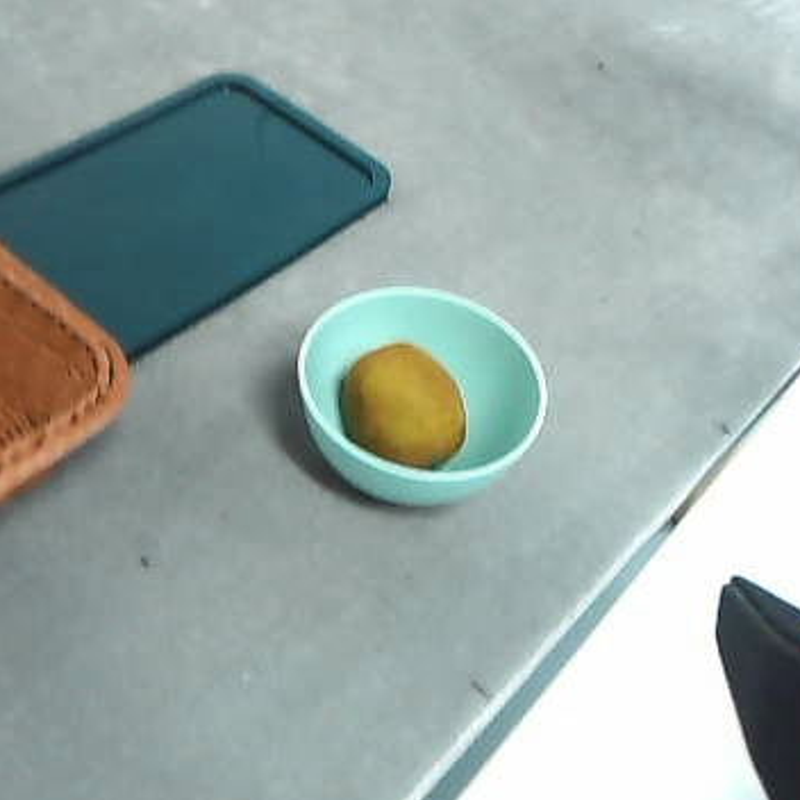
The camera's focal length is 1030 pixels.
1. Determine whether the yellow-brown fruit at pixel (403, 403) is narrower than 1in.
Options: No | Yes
No
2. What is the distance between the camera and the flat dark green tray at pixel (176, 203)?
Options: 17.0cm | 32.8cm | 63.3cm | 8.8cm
63.3cm
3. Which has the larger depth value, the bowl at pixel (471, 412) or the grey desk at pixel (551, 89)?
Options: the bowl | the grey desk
the grey desk
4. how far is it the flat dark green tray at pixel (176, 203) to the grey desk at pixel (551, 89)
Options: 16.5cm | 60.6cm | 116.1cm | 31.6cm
31.6cm
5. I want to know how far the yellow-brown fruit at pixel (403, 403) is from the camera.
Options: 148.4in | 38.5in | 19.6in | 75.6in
19.6in
